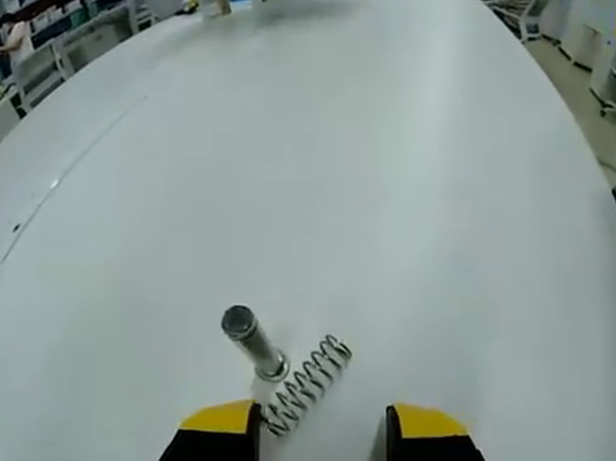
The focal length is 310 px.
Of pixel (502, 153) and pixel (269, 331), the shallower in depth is pixel (269, 331).
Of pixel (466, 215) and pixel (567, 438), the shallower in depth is pixel (567, 438).
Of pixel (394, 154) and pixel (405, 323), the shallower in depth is pixel (405, 323).
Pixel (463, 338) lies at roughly 13.9 cm from the camera.
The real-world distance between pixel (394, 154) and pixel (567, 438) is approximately 22.6 cm.
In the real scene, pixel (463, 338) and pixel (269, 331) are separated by 10.1 cm, point to point.
